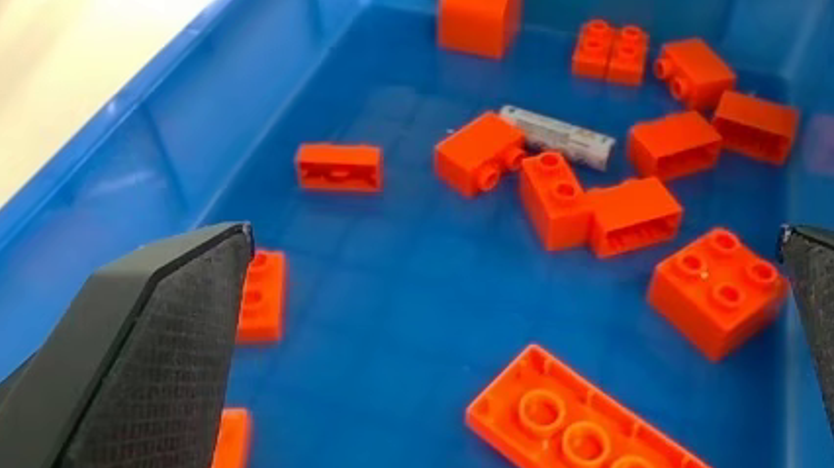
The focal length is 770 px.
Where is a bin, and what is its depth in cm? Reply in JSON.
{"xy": [513, 247], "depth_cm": 26.6}
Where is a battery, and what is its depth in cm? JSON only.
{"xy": [562, 132], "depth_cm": 29.1}
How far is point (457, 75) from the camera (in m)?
0.337
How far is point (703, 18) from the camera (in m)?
0.336
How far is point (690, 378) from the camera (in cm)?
22.8
